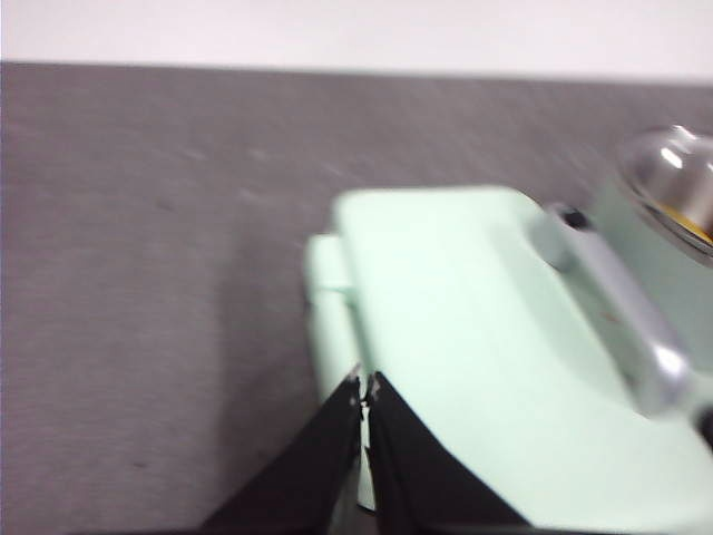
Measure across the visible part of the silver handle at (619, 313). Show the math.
Real size ≈ 14.1 cm
Edge pixels: (550, 205), (676, 401)
Size in the image = √((676 - 550)² + (401 - 205)²) = 233 px
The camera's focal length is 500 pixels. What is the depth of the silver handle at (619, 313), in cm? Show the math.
Depth = focal length × real size / size in the image = 500 × 14.1 / 233 = 30.3 cm
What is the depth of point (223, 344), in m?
0.374
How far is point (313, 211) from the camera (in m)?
0.496
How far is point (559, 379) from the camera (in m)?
0.281
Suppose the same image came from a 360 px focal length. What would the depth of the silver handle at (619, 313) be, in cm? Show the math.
Depth = focal length × real size / size in the image = 360 × 14.1 / 233 = 21.8 cm
